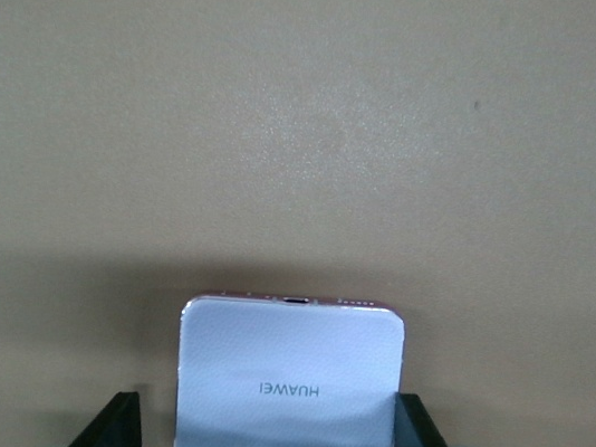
- What's the depth of the spot at pixel (96,340) in this frame? No need to be exact. Answer in a sentence.
- The spot at pixel (96,340) is at a depth of 152mm.
- Please tell me the depth of the pale lavender-white phone at pixel (292,358) as seen from the camera. No need to be exact. Answer in a sentence.
- In camera coordinates, the pale lavender-white phone at pixel (292,358) has a depth of 140mm.
- The pale lavender-white phone at pixel (292,358) from the spot at pixel (259,297), distance? No need to be exact. Answer in a sentence.
- Between the pale lavender-white phone at pixel (292,358) and the spot at pixel (259,297), the distance is 23mm.
- Tell me if the spot at pixel (559,329) is beyond 210mm from the camera. Return a boolean.
- false
- What's the distance to the spot at pixel (259,297) from the camera position? No need to be exact. Answer in a sentence.
- From the lens, the spot at pixel (259,297) is about 144mm away.
- Tell me how far it is between the spot at pixel (276,216) and the spot at pixel (559,329). No need to be exact. Answer in a sentence.
- The spot at pixel (276,216) and the spot at pixel (559,329) are 114mm apart.
